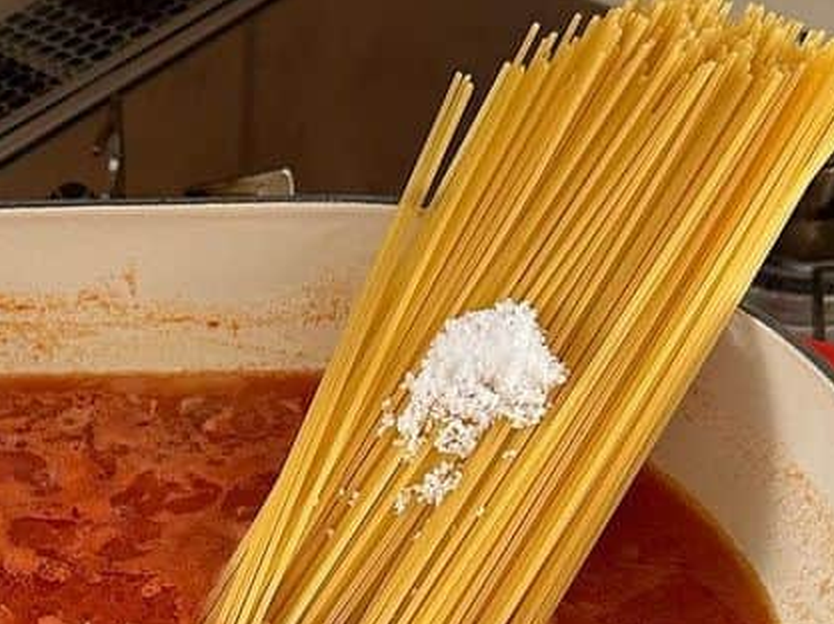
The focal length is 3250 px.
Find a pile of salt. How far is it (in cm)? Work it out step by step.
Pixel: (473, 389)
Opposite edges: (395, 507), (535, 309)
Apparent span = sqrt((535 - 395)^2 + (507 - 309)^2) = 242 px
True span: about 4.6 cm
Distance = focal length * true span / apparent span = 3250 * 4.6 / 242 = 61.8 cm
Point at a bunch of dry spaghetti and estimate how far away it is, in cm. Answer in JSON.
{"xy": [529, 347], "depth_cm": 61.5}
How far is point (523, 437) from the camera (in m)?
0.616
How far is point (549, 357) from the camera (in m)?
0.617
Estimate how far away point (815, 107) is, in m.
0.599
